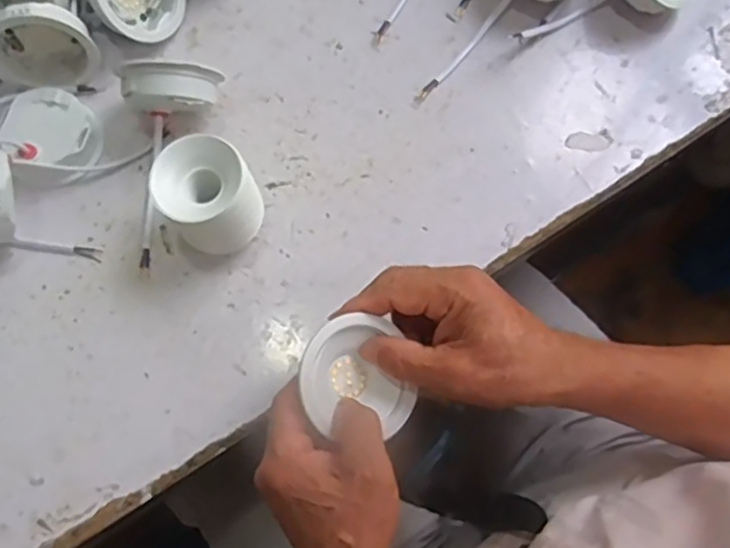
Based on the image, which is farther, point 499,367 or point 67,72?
point 67,72

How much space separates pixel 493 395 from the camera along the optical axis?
1.228ft

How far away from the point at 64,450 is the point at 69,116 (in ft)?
0.74

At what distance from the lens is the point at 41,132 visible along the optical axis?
473 millimetres

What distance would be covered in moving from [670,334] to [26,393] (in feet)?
3.65

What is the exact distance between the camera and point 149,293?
46.4 centimetres

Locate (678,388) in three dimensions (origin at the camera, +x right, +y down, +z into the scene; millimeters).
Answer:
(174, 64, 385)

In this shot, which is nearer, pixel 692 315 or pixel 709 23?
pixel 709 23

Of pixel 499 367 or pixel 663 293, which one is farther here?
pixel 663 293

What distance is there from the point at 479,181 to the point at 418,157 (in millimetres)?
47

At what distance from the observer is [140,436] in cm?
43.9

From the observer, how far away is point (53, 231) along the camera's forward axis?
0.47 m

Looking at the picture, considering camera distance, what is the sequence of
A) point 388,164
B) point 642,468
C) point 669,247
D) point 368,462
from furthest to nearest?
point 669,247 > point 388,164 > point 642,468 > point 368,462

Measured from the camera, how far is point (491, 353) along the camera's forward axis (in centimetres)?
37.0

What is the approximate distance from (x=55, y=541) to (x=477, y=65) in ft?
1.40

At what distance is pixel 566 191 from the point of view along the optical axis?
0.49 metres

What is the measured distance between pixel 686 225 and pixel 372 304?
0.89m

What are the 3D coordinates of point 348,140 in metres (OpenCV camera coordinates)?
(-0.012, -0.096, 0.499)

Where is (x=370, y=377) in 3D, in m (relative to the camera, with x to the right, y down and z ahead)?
(0.003, 0.060, 0.404)

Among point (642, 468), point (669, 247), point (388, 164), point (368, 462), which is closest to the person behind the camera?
point (368, 462)

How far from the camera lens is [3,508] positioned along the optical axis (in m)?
0.42

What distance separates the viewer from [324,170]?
1.614ft

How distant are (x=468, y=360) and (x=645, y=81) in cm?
28.6
